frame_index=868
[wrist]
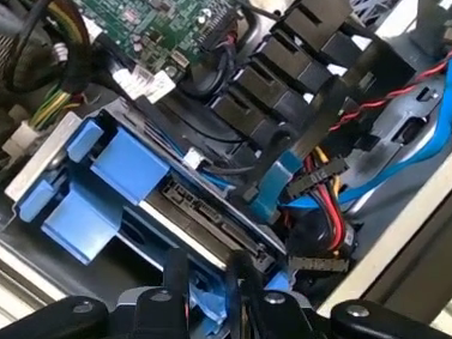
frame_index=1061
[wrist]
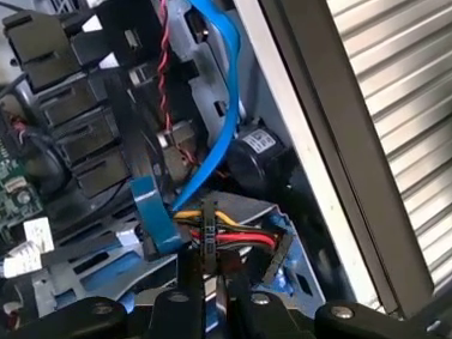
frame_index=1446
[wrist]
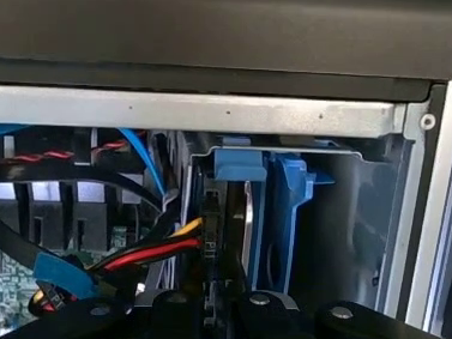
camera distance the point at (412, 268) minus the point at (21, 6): 4.5 cm
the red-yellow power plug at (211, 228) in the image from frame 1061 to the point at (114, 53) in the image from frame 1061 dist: 11.6 cm
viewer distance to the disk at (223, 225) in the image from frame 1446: 16.9 cm
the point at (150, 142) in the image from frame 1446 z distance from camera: 21.1 cm
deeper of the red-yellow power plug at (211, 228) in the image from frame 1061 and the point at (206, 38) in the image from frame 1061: the point at (206, 38) in the image from frame 1061
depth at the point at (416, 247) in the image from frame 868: 21.0 cm
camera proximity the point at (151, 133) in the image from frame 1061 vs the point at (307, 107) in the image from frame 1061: the point at (307, 107) in the image from frame 1061
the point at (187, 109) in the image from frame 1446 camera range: 13.7 cm
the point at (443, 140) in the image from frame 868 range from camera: 21.0 cm
